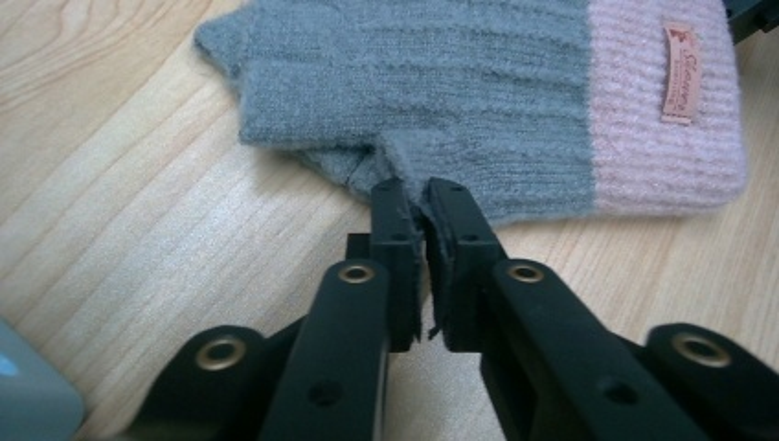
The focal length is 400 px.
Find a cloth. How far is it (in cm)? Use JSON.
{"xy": [496, 96], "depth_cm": 10.2}
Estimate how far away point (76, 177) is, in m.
0.10
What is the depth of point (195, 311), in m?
0.09
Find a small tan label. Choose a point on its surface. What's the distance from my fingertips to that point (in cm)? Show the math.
Where the fingertips would meet: at (425, 243), depth ≈ 11.2 cm
Small tan label: at (682, 94), depth ≈ 11.6 cm
Ahead = object depth − fingertip depth = 11.6 − 11.2 = 0.4 cm
Right of the fingertips ≈ 7.6 cm
Down from the fingertips ≈ -4.4 cm
Total distance = √(ahead² + right² + down²) = √(0.4² + 7.6² + (-4.4)²) = 8.8 cm
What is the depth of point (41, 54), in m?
0.12
